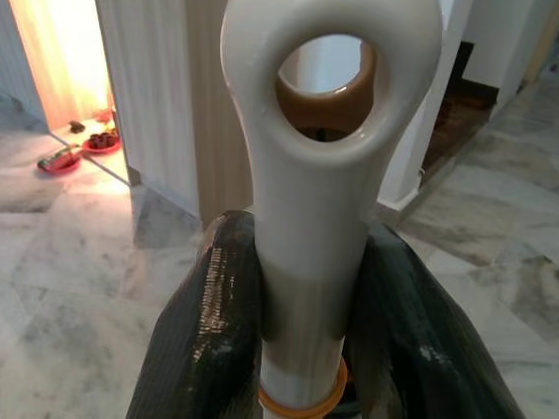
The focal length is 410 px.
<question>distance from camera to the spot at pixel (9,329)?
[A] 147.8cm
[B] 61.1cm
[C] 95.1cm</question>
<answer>[C]</answer>
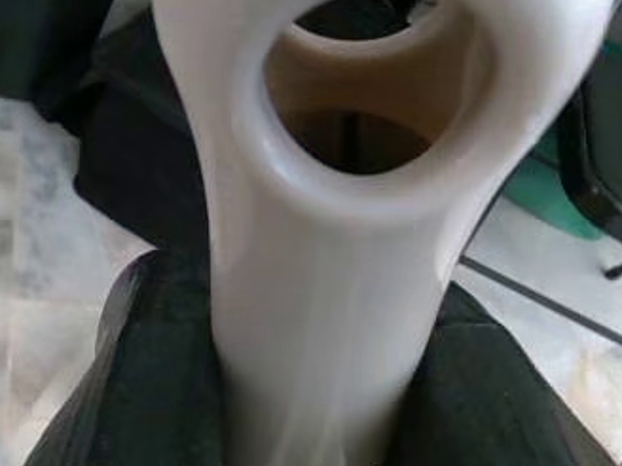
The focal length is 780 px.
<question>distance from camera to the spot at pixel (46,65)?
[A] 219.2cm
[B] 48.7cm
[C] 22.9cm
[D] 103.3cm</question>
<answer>[D]</answer>
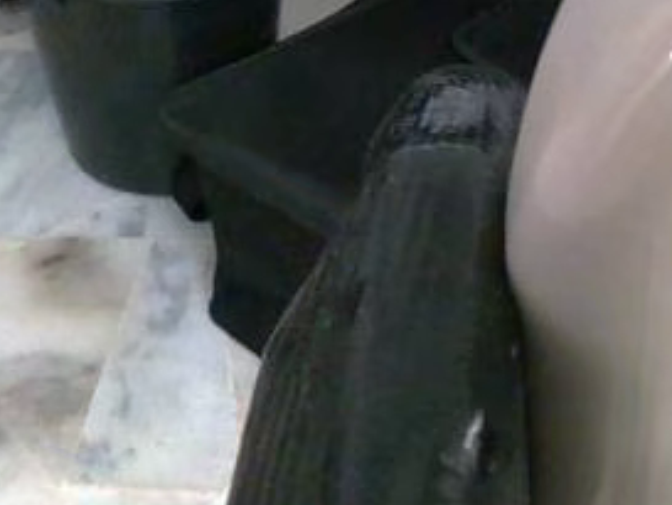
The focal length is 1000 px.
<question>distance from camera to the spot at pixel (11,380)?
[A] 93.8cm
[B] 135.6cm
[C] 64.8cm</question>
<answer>[A]</answer>
